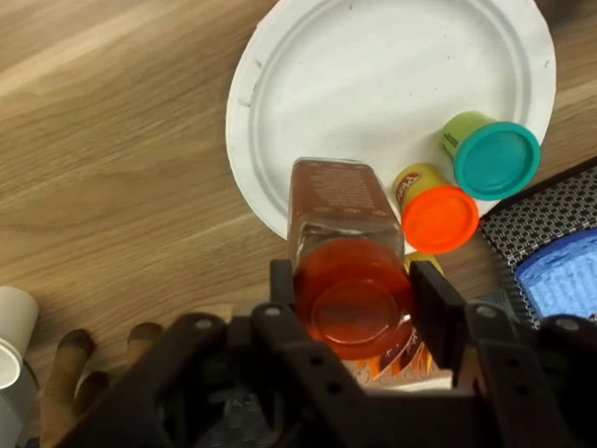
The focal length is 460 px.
The orange lid at <438, 218> is at a depth of 12.4 inches.
The distance between the lens and point <440, 346> is 5.5 inches.
When point <573, 211> and point <83, 17> are compared by camera distance, the farther is point <573, 211>.
Point <96, 213> lies at roughly 13.7 inches from the camera.
Point <408, 114> has a depth from the camera of 12.9 inches.
Point <408, 114> and the orange lid at <438, 218> sit about 3.0 inches from each other.
Looking through the camera, point <58, 119> is about 12.1 inches away.
